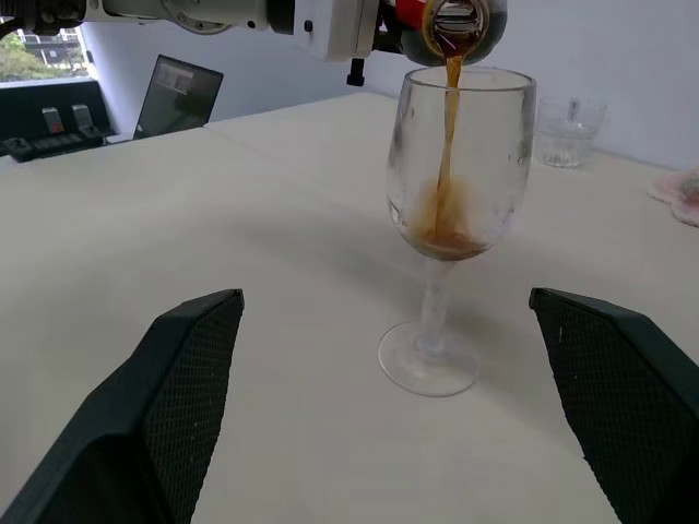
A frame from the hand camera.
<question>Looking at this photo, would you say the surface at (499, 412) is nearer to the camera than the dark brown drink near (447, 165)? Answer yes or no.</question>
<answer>No</answer>
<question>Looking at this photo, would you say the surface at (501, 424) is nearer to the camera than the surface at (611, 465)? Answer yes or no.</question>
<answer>No</answer>
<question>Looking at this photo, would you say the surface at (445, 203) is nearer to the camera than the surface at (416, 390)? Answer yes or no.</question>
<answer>Yes</answer>
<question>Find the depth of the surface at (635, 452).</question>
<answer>About 67 mm</answer>
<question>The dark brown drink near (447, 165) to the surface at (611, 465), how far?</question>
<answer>About 137 mm</answer>
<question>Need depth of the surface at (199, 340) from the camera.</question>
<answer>About 75 mm</answer>
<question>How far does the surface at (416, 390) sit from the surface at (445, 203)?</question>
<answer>About 129 mm</answer>
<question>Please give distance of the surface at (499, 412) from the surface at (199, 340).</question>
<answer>About 229 mm</answer>
